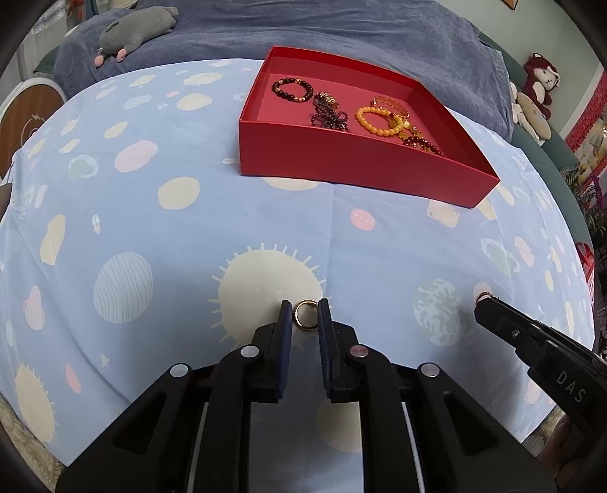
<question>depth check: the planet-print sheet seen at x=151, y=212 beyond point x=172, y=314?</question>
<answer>yes</answer>
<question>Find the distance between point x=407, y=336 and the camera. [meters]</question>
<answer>Roughly 0.128 m from the viewpoint.</answer>
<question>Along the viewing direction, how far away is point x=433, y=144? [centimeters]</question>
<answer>25.3 cm from the camera.</answer>
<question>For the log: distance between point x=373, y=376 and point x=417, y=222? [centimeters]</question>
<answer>Looks like 14.6 cm.</answer>
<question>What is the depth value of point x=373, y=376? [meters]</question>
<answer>About 0.063 m from the camera.</answer>
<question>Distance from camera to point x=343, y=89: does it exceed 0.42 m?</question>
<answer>no</answer>
